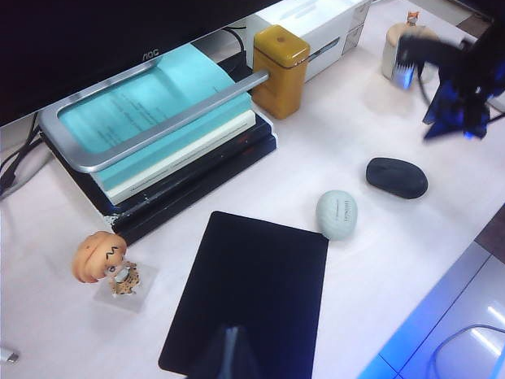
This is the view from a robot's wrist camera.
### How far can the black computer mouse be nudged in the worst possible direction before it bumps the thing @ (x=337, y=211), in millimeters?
~73 mm.

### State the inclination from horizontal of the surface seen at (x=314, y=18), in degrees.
~1°.

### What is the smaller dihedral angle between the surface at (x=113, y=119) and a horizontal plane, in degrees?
~0°.

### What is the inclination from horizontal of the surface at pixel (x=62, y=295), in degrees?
~0°.

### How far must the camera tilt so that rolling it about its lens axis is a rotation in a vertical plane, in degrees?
~56°.

